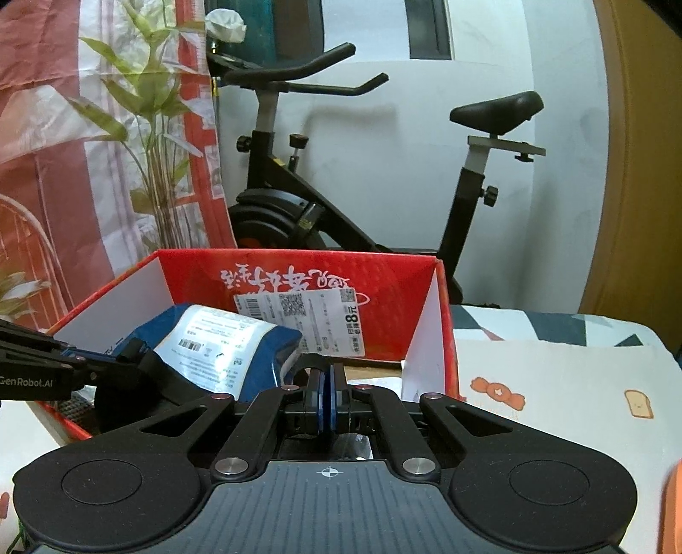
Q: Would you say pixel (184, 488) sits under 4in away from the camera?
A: yep
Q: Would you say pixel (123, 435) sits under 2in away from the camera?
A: nope
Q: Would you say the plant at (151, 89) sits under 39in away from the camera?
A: yep
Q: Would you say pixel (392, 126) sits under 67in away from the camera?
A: yep
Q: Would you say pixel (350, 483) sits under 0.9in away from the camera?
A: nope
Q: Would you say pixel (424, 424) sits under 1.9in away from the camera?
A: nope
